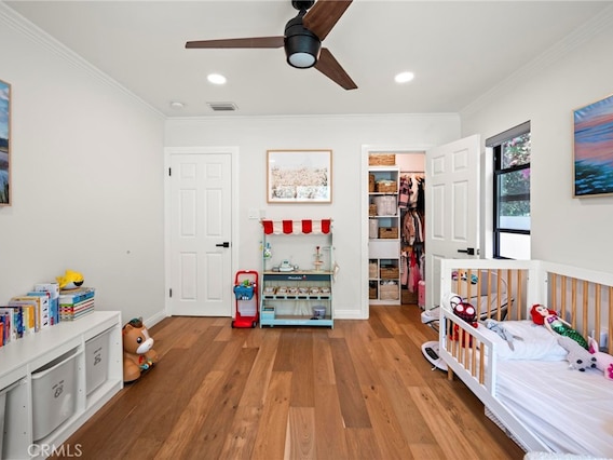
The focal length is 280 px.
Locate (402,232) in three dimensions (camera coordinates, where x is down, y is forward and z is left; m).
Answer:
(0.04, 4.19, -1.43)

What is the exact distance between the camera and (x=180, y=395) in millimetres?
1888

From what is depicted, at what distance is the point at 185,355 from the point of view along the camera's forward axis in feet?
8.00

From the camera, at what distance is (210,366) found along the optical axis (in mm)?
2269

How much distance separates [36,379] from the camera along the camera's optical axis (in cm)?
134

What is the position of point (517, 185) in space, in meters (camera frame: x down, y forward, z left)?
(-0.44, 2.73, -2.04)

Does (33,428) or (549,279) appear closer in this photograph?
(33,428)

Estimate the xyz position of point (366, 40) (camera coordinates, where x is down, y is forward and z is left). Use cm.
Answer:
(-131, 193, -41)

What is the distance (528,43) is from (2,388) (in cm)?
364

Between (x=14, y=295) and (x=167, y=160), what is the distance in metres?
2.11

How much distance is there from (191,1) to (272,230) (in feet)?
6.91

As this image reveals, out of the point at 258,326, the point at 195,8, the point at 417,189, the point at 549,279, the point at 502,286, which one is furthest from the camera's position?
the point at 417,189

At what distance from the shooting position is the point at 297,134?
11.0 feet

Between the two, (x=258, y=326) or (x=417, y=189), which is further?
(x=417, y=189)

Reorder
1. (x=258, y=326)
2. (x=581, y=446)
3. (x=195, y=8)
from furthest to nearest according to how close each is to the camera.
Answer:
(x=258, y=326)
(x=195, y=8)
(x=581, y=446)

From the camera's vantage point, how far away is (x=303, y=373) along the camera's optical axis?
2178mm

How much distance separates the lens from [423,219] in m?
4.12

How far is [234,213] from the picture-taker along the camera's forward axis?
336 cm

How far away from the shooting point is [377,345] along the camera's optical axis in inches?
106

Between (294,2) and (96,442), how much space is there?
265 centimetres

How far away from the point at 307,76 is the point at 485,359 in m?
2.47

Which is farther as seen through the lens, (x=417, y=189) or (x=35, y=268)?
(x=417, y=189)

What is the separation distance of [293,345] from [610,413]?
2.07 metres
